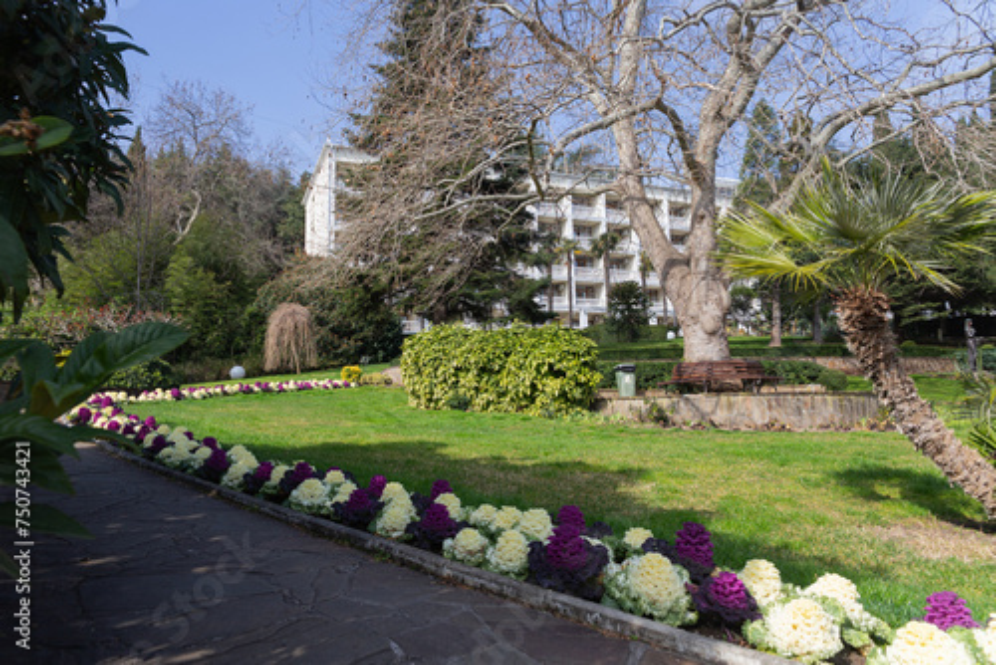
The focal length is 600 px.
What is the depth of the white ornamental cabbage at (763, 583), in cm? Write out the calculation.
Endpoints: (748, 560), (775, 600)
Physical size ≈ 23.1 cm
Size in pixels = √((775 - 748)² + (600 - 560)²) = 48 px
Distance = focal length · physical size / size in pixels = 600 · 23.1 / 48 = 288.8 cm
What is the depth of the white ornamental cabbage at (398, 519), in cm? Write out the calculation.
Endpoints: (376, 518), (415, 518)
Physical size ≈ 25.3 cm
Size in pixels = 415 - 376 = 39 px
Distance = focal length · physical size / size in pixels = 600 · 25.3 / 39 = 389.2 cm
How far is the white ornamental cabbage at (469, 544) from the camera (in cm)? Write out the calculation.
Endpoints: (444, 541), (486, 555)
Physical size ≈ 26.0 cm
Size in pixels = √((486 - 444)² + (555 - 541)²) = 44 px
Distance = focal length · physical size / size in pixels = 600 · 26.0 / 44 = 354.5 cm
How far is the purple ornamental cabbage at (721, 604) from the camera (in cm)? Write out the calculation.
Endpoints: (707, 577), (738, 629)
Physical size ≈ 27.4 cm
Size in pixels = √((738 - 707)² + (629 - 577)²) = 61 px
Distance = focal length · physical size / size in pixels = 600 · 27.4 / 61 = 269.5 cm
